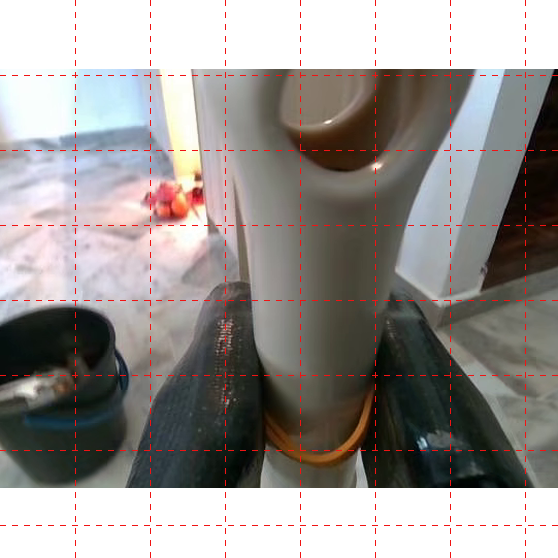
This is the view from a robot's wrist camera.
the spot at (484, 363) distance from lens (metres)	1.132
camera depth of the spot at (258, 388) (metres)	0.064
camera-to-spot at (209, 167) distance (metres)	1.503
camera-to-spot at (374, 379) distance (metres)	0.071
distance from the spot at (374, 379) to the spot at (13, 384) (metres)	0.956
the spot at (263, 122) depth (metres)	0.061
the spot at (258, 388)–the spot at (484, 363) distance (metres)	1.221
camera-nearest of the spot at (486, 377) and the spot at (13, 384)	spot at (13, 384)
